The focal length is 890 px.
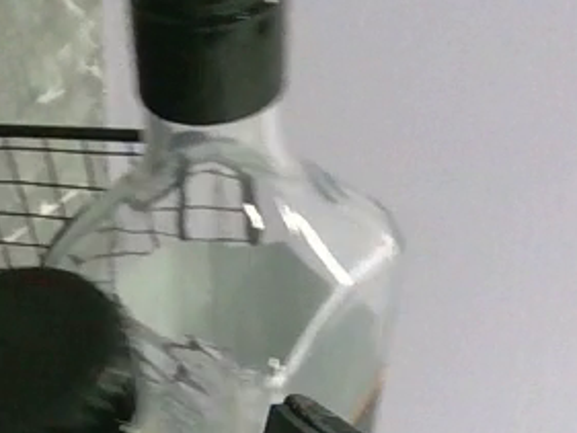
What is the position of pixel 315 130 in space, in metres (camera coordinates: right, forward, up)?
(0.012, 0.526, 0.048)

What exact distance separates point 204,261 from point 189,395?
0.031 metres

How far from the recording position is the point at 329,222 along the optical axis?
198 mm

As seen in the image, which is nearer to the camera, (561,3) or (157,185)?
(157,185)

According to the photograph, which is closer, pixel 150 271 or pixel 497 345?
pixel 150 271

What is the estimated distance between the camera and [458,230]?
0.534 metres

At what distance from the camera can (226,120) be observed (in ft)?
0.549

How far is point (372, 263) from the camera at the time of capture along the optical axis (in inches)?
8.07

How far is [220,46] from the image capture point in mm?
158

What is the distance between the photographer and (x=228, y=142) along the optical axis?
17.1 cm

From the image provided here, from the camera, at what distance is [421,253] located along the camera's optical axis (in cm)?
54.1

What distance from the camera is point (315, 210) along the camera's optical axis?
195mm

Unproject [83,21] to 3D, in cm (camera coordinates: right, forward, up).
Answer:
(-11.3, 48.6, 10.7)

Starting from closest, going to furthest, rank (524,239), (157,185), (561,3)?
(157,185) → (561,3) → (524,239)

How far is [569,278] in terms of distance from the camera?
53.4 cm

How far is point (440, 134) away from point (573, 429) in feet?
0.638

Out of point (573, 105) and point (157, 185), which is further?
point (573, 105)

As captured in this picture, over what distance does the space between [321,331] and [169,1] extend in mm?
81

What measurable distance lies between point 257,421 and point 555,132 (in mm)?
355

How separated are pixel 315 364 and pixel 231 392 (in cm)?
2.1

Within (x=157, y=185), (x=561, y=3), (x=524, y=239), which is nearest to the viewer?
(x=157, y=185)

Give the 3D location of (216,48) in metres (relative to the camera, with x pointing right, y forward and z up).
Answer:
(-0.013, 0.158, 0.029)

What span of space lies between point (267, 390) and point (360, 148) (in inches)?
13.61
